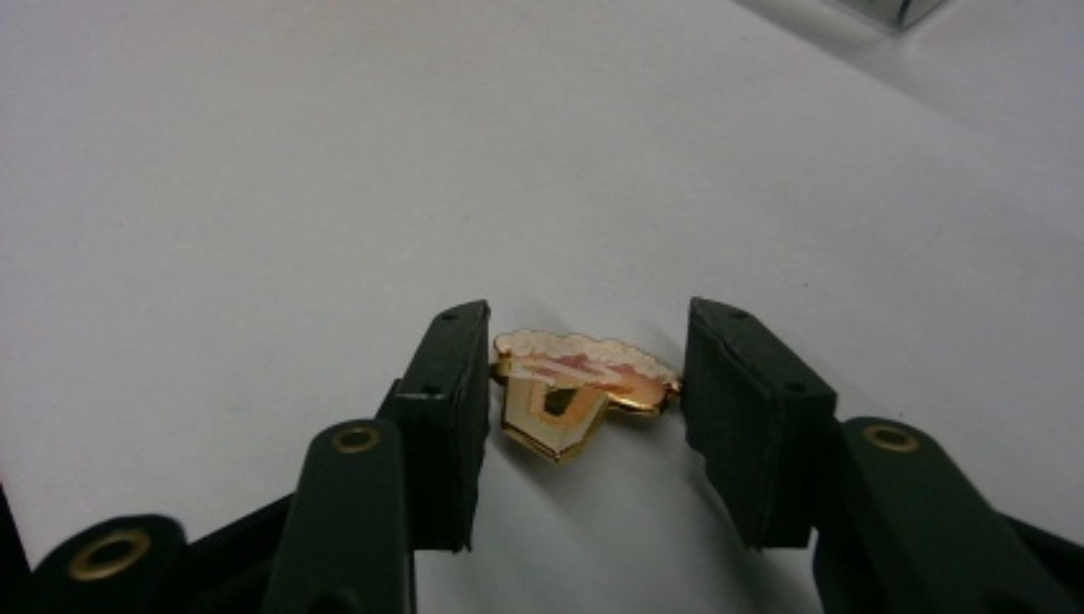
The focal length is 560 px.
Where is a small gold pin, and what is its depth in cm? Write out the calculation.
Pixel: (571, 377)
Opposite edges: (507, 392), (662, 409)
Size in pixels = √((662 − 507)² + (409 − 392)²) = 156 px
Real size ≈ 2.6 cm
Distance = focal length × real size ÷ size in pixels = 560 × 2.6 ÷ 156 = 9.3 cm
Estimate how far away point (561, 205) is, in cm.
13.8
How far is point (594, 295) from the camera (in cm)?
12.5
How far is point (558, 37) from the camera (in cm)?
16.7
